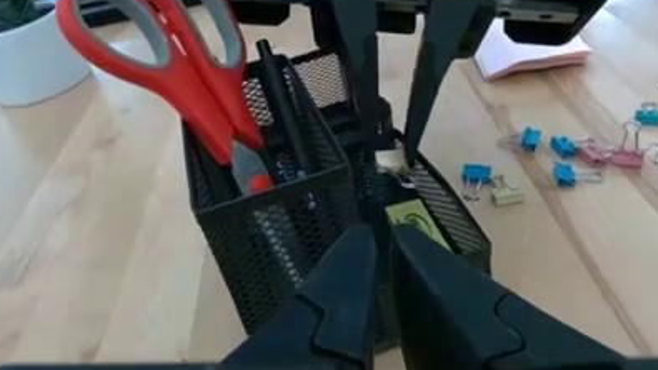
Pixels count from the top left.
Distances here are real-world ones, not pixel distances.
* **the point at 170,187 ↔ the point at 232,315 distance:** 13.0 cm.
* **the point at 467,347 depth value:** 6.4 cm.
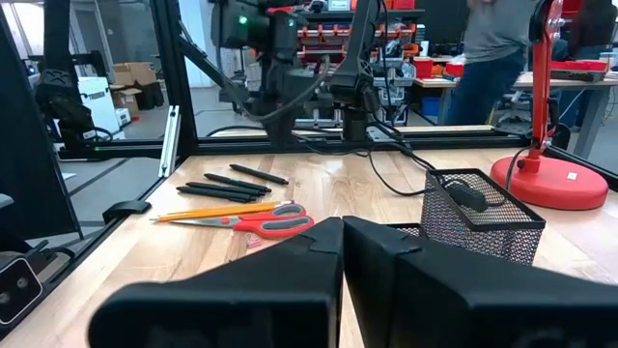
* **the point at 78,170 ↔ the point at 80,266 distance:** 291.1 cm.
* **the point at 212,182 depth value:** 53.7 cm.
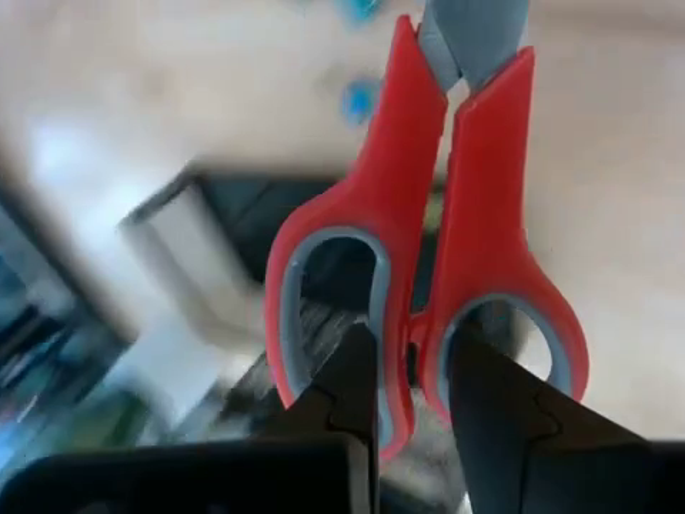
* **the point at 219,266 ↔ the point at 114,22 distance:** 19.0 cm.
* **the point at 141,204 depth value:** 39.1 cm.
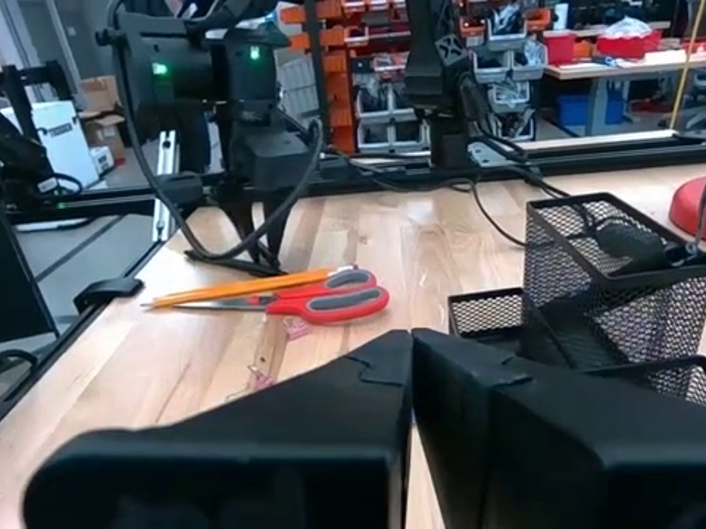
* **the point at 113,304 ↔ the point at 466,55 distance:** 48.6 cm.
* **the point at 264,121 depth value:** 42.7 cm.
